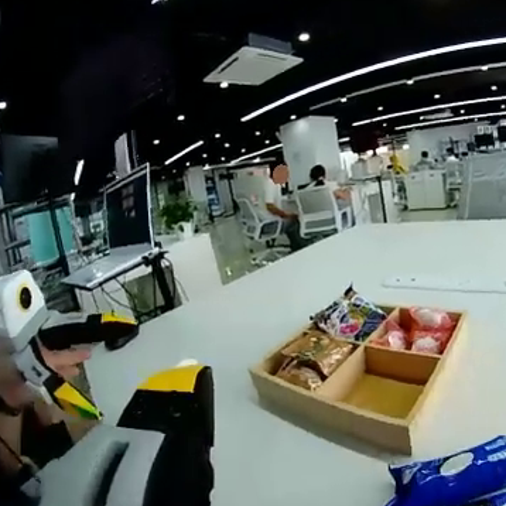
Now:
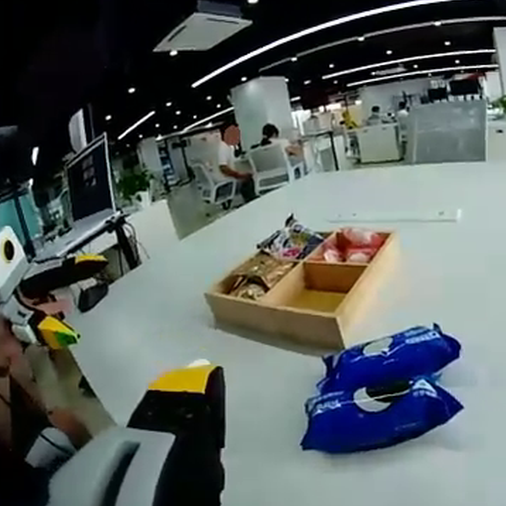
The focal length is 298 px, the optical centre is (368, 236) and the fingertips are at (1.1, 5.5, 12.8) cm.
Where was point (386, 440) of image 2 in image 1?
out of view
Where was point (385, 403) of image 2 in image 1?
out of view
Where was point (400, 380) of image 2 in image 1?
[481, 504]
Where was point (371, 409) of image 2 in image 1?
out of view
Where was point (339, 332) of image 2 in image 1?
[409, 439]
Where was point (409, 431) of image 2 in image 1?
out of view
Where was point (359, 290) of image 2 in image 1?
[432, 390]
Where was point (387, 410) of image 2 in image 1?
out of view
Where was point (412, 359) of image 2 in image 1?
[493, 480]
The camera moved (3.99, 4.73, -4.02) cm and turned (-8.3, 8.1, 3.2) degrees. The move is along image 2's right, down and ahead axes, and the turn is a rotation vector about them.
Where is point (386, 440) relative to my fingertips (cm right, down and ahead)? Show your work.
Same point in image 1: out of view, so can't triangulate
Depth by eye ≈ 17.1 cm
Right of the camera ≈ 1.2 cm
Down from the camera ≈ 14.1 cm
From the fingertips = (right, down, depth) - fingertips = (1.2, 14.1, 17.1) - (1.1, 5.5, 12.8) = (0.1, 8.6, 4.3) cm
Between the fingers? no
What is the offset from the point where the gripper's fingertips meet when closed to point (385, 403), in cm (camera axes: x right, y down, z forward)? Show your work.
Same point in image 1: out of view, so can't triangulate
Depth by eye ≈ 17.7 cm
Right of the camera ≈ 1.1 cm
Down from the camera ≈ 11.2 cm
From the fingertips = (right, down, depth) - fingertips = (1.1, 11.2, 17.7) - (1.1, 5.5, 12.8) = (0.0, 5.7, 4.9) cm
Between the fingers? no
